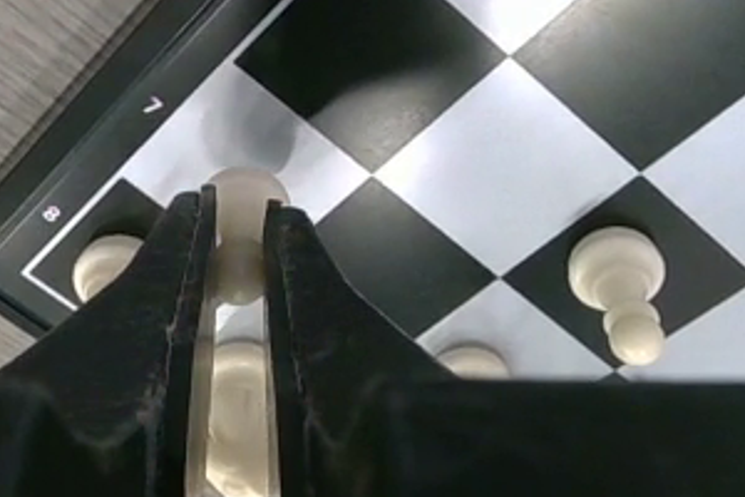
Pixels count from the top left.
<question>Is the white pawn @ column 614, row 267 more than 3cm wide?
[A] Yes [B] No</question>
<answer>[B] No</answer>
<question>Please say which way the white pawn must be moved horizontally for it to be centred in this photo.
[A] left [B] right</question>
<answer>[A] left</answer>
